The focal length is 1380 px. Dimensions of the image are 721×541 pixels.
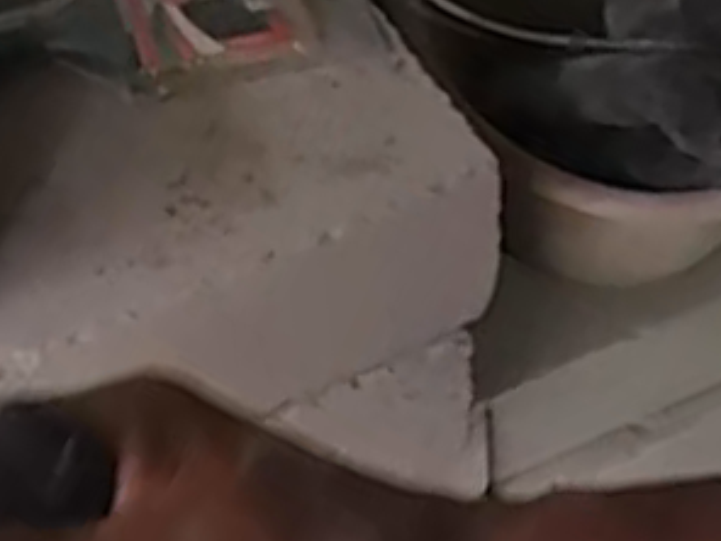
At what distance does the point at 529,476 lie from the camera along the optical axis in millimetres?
823

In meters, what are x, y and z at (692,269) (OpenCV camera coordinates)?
(0.184, -0.001, 0.768)

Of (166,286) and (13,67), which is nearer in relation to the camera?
(166,286)

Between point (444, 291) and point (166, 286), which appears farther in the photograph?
point (444, 291)

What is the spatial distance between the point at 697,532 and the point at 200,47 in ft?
1.154

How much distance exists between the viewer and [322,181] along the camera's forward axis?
1.838ft

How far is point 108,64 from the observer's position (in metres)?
0.596

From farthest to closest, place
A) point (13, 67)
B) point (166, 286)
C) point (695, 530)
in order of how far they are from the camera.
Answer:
point (13, 67) → point (166, 286) → point (695, 530)

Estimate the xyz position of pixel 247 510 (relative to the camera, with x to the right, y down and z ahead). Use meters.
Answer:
(-0.023, 0.049, 0.287)

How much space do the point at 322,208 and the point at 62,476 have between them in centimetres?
28.2

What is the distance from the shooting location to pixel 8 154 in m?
0.568

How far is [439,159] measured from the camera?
22.37 inches

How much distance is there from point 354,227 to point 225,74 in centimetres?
9.8

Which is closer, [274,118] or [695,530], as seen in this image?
[695,530]

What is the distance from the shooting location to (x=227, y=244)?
54.6cm

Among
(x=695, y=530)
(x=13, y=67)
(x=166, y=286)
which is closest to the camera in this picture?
(x=695, y=530)

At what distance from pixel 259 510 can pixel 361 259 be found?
0.923 ft

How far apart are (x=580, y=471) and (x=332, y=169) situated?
32.9 centimetres

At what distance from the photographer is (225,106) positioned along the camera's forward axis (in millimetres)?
584

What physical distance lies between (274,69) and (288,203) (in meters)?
0.073

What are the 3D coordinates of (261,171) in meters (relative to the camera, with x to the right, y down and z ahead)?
(-0.040, -0.041, 0.566)

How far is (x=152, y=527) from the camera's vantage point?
0.279 metres

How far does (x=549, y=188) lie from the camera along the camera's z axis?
635 millimetres
